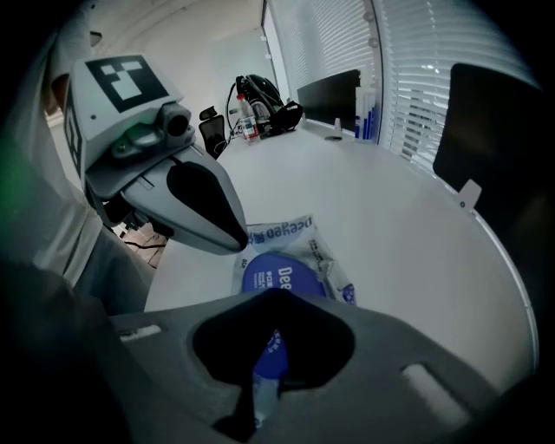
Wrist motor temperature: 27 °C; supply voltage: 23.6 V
Checking: how far is the dark bag @ (261,103) from my camera right now? (in meters) Tell me briefly. Looks like 0.574 m.
Distance from camera: which is greater, point (186,146) or point (332,189)? Answer in a sentence. I'd go with point (332,189).
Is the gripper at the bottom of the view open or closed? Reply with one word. Closed
how far away is the pack @ (286,252) from the dark bag @ (261,103)
(in meters) Tell me briefly. ~0.820 m
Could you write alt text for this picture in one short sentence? A wrist camera view of a gripper over a blue and white packet on a white table, with another gripper to the left.
Quick one: depth of the pack @ (286,252)? (in meters) Tell me briefly. Somewhere near 0.132 m.
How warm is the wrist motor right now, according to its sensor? 27 °C
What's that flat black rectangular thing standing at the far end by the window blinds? A monitor
